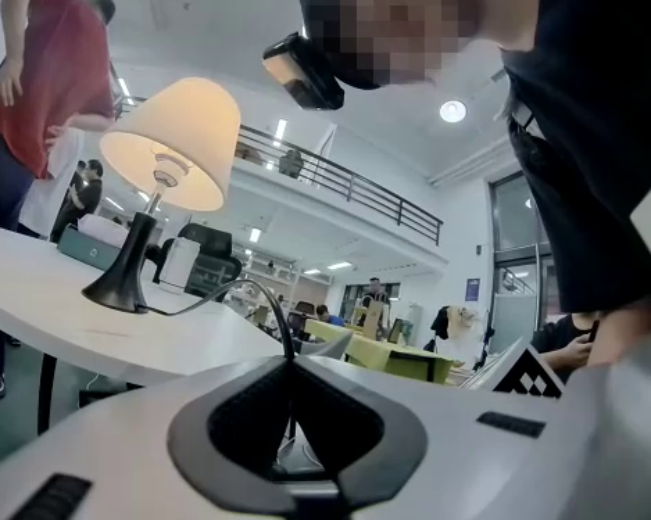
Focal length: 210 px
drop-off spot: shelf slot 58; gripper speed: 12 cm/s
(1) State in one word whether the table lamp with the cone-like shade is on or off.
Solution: On
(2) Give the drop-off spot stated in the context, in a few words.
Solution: Shelf slot 58
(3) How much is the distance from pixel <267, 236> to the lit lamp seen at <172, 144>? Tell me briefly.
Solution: It comes to 4.66 meters.
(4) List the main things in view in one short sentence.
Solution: There is a table lamp, white and yellow-green tables, office chairs, several people, a balcony with a railing, ceiling lights and a black gripper.
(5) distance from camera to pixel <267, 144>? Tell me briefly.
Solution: Around 3.65 meters.
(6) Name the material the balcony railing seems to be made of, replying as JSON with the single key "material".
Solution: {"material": "metal"}
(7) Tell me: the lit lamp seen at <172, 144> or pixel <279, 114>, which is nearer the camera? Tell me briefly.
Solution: The closer one is the lit lamp seen at <172, 144>.
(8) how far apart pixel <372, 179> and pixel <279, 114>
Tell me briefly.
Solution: Just about 2.60 meters.
